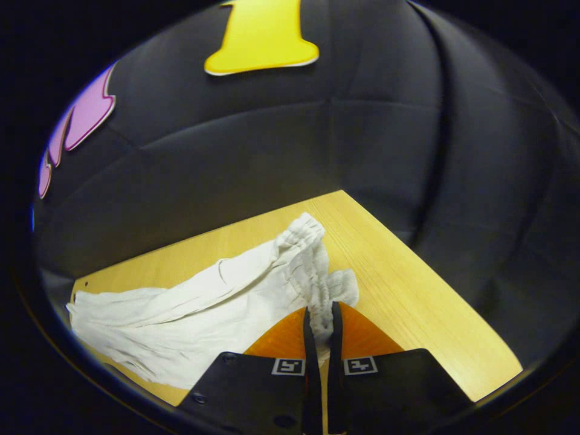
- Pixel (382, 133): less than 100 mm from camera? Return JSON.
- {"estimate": false}
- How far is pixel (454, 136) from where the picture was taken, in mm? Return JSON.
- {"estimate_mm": 262}
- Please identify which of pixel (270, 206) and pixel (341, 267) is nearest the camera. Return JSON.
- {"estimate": "pixel (341, 267)"}
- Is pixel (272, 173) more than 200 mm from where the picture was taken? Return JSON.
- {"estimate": true}
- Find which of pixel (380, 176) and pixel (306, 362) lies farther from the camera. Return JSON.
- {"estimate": "pixel (380, 176)"}
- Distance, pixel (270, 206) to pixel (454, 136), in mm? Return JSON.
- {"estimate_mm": 444}
